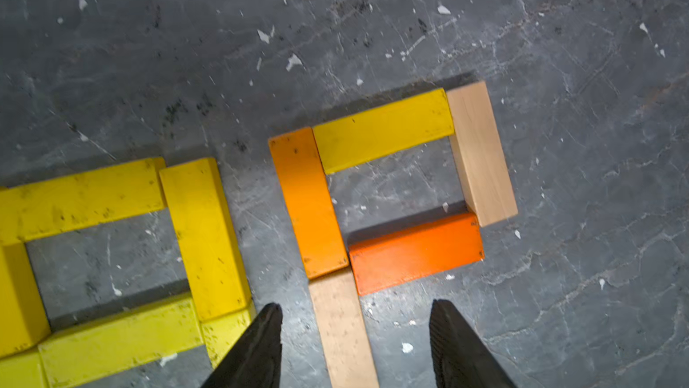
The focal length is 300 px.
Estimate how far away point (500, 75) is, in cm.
21.7
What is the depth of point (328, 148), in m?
0.19
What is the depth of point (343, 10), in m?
0.20
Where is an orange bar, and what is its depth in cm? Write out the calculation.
Position in the image: (442, 244)
Edge pixels: (353, 271), (480, 233)
Size in pixels = √((480 - 353)² + (271 - 233)²) = 133 px
Actual size ≈ 8.8 cm
Distance from the camera = focal length × actual size / size in pixels = 300 × 8.8 / 133 = 19.8 cm
